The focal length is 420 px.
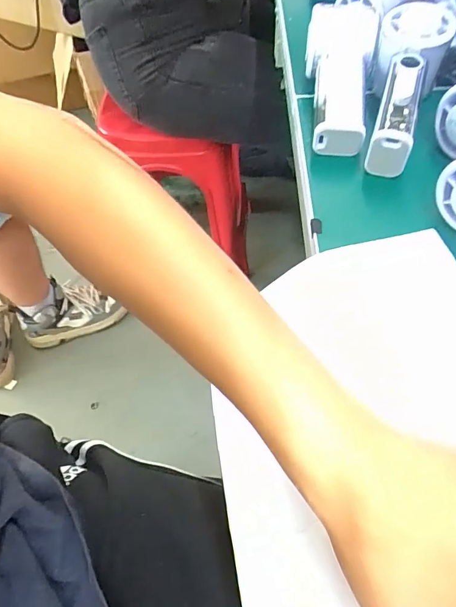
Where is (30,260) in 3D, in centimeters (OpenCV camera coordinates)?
(-40.9, -8.9, 87.6)

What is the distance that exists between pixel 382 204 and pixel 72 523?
1.126 feet

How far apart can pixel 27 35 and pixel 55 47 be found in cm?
8.9

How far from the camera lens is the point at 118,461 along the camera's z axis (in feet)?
1.208

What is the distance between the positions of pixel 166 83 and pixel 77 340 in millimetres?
688

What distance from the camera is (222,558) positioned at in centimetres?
32.4

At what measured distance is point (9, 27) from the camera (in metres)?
1.247

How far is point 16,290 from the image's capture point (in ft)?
3.034

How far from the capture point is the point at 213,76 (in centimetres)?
71.1

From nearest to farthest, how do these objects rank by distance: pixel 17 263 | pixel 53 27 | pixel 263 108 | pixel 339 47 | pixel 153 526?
pixel 153 526
pixel 339 47
pixel 263 108
pixel 17 263
pixel 53 27

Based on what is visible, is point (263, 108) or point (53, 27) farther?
point (53, 27)

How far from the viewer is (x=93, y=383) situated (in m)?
1.055

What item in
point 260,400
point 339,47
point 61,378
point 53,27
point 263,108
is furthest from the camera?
point 53,27

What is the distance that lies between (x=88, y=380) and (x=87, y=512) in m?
0.767

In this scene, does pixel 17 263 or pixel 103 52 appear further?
pixel 17 263

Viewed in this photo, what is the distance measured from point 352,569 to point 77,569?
22.0 centimetres

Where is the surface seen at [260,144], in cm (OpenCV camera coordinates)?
(6.6, -32.5, 86.5)

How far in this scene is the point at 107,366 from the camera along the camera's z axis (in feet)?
3.577

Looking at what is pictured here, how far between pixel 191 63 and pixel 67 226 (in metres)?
0.635

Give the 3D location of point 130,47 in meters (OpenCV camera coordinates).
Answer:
(-0.163, -0.428, 0.713)

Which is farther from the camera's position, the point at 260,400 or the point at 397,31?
the point at 397,31

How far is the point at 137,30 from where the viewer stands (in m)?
0.704

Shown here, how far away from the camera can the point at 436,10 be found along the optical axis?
1.128ft
